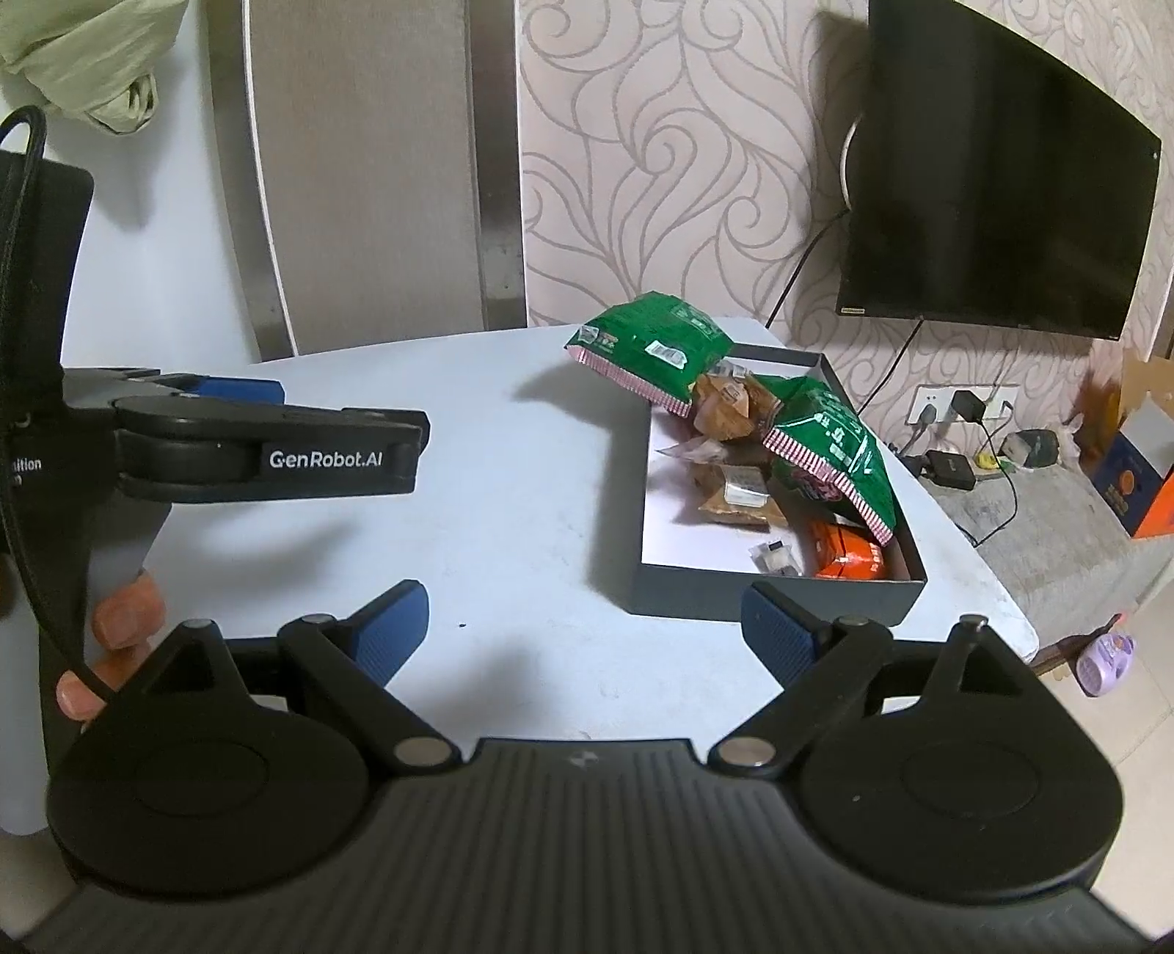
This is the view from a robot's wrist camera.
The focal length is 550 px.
- Suppose the image is cut in two down the middle and only the right piece is saved. Is the black TV in the saved piece?
- yes
- If the arm adds an item to the right end of the row formed by the green packet seen at (x=654, y=346) and the black TV, which one does it go next to, the black TV or the green packet seen at (x=654, y=346)?
- the black TV
- With only the camera's flash as light, would the black TV receive less flash light than the green packet seen at (x=654, y=346)?
- yes
- In a depth map coloured red for near and blue for far, would the green packet seen at (x=654, y=346) be bluer than the black TV?
- no
- Scanning this photo from top to bottom, which do you reach first, the green packet seen at (x=654, y=346) or the black TV?
- the black TV
